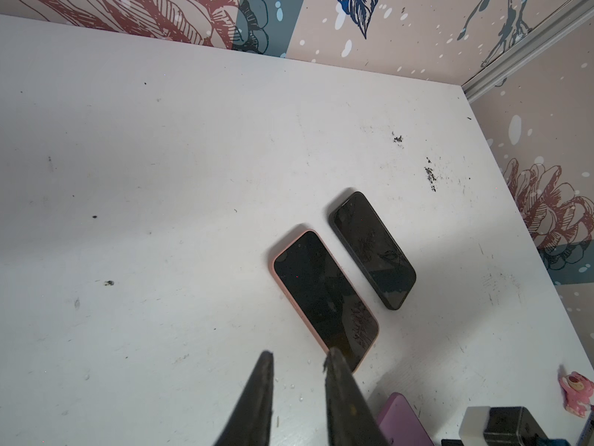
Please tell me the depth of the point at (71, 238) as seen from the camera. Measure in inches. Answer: approximately 8.4 inches
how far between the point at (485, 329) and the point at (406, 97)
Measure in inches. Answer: approximately 16.7 inches
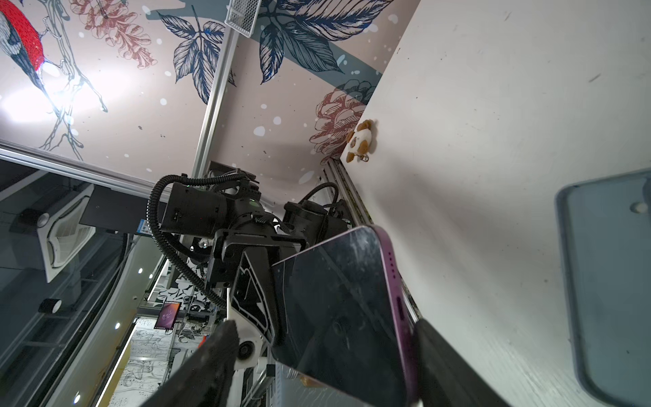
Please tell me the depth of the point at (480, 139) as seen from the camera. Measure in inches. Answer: approximately 11.5 inches
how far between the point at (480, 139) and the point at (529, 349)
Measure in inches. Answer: approximately 8.5 inches
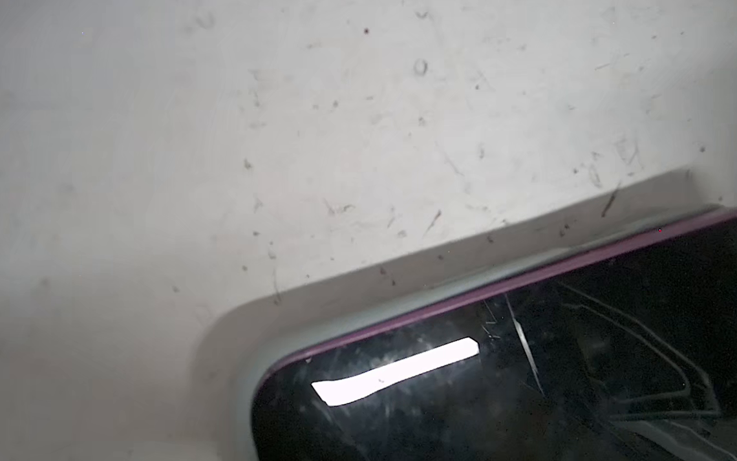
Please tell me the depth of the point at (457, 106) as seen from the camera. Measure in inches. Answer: approximately 4.3 inches
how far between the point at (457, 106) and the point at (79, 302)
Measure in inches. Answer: approximately 3.6 inches
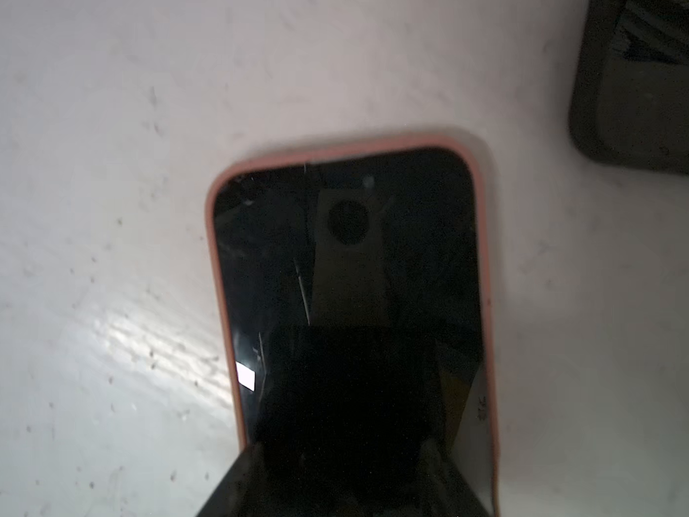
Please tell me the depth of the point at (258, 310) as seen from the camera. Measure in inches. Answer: approximately 3.5 inches
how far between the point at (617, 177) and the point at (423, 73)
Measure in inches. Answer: approximately 2.3 inches
